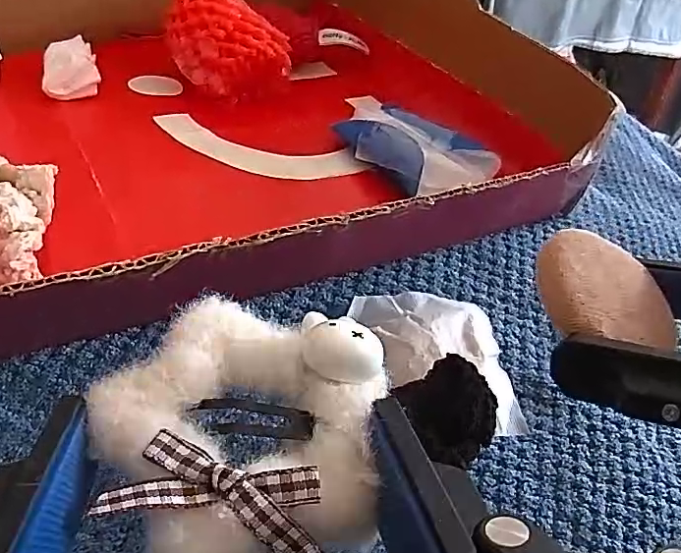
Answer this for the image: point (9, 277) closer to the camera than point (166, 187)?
yes
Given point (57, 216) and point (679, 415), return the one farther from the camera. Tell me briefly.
Point (57, 216) is more distant.
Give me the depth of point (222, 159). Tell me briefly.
I'd say 272 mm.
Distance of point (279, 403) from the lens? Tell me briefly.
The depth is 116 mm.
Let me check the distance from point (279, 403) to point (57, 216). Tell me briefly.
Approximately 150 mm.
